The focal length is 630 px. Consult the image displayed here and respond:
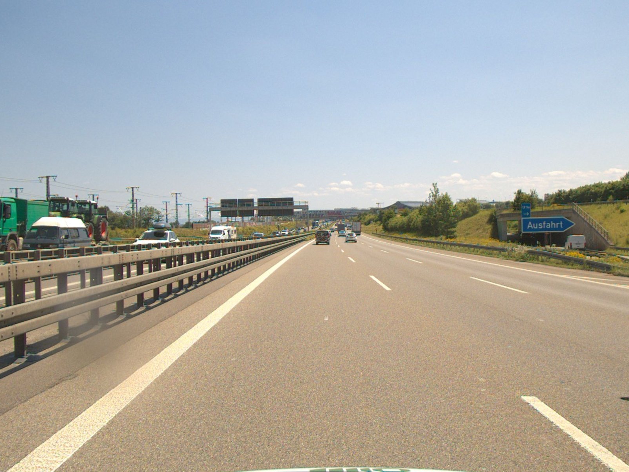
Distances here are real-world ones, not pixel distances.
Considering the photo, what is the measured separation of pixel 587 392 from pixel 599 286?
46.7ft

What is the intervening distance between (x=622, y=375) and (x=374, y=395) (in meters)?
3.00

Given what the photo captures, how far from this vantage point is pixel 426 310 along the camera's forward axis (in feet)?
41.1

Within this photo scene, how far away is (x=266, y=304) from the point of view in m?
13.5

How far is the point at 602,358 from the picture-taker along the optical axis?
7867mm

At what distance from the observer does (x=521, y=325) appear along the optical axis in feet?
35.0

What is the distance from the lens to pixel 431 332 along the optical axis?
987cm

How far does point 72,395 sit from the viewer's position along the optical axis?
591 centimetres

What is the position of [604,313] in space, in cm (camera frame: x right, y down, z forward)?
(578, 147, 1256)

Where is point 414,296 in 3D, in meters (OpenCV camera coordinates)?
(2.43, 1.41, 15.42)

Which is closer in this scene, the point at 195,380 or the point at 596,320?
the point at 195,380

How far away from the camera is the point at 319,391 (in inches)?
244

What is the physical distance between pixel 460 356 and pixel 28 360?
523 centimetres

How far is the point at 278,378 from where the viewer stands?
675 centimetres

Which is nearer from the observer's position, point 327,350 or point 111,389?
point 111,389

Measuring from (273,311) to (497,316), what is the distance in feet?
14.0

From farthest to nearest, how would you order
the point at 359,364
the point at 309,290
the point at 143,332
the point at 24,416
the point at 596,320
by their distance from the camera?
the point at 309,290
the point at 596,320
the point at 143,332
the point at 359,364
the point at 24,416

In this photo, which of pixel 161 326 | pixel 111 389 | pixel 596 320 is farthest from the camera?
pixel 596 320

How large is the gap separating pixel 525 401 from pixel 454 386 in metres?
0.79

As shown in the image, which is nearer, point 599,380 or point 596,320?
point 599,380

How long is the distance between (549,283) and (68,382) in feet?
56.1

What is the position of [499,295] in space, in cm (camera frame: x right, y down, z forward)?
(466, 144, 1593)

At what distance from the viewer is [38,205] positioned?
37.1 meters
